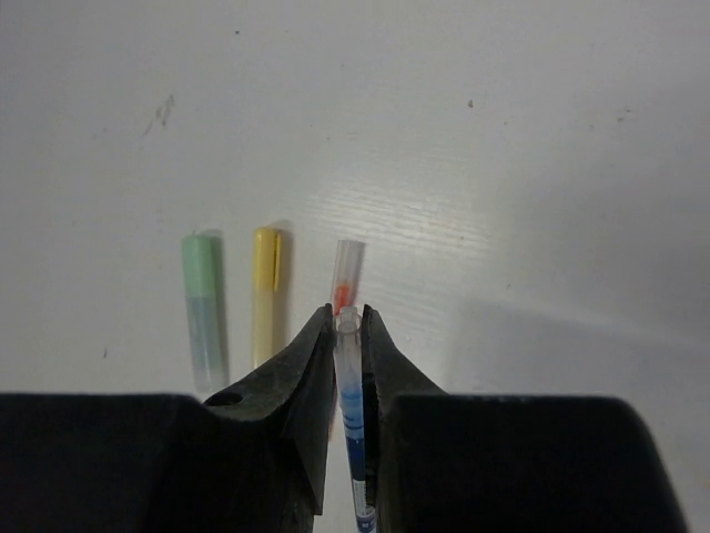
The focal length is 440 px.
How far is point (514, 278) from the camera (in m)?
0.254
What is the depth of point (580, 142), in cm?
23.9
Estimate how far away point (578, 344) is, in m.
0.242
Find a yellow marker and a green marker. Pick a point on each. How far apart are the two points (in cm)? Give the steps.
Yellow marker: pixel (267, 239), depth ≈ 29.7 cm
Green marker: pixel (198, 254), depth ≈ 32.1 cm
Difference in the image plane ≈ 5.8 cm
Depth difference = 32.1 − 29.7 = 2.4 cm
Total distance = √(difference in the image plane² + depth difference²) = √(5.8² + 2.4²) = 6.3 cm
